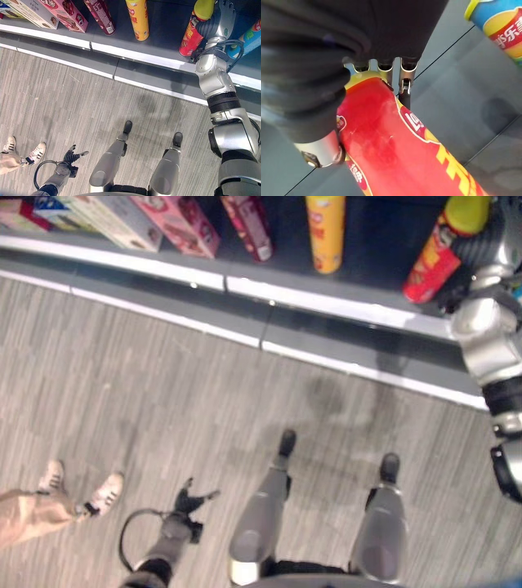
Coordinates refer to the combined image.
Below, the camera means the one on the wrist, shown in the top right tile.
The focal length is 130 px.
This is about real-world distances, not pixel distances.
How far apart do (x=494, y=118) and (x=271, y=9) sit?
0.345m

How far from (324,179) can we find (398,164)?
32.2 centimetres

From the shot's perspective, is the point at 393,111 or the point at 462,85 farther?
the point at 462,85

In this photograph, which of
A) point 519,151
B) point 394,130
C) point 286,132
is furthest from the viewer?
point 519,151

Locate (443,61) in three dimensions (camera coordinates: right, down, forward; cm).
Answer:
(12.9, -9.6, 28.5)

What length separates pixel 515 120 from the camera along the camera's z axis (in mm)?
254

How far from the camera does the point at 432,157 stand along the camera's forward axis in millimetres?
81

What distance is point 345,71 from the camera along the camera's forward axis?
0.211 ft

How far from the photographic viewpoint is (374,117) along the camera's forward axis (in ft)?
0.289

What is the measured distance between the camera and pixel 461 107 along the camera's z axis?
27.3 centimetres

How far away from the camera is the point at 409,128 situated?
85mm

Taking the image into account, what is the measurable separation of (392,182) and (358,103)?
0.179ft

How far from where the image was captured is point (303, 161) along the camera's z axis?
1.086ft

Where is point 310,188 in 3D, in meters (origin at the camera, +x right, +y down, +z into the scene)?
(-0.191, 0.214, 0.324)

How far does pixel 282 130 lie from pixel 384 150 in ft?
0.183

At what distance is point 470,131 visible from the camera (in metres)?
0.267

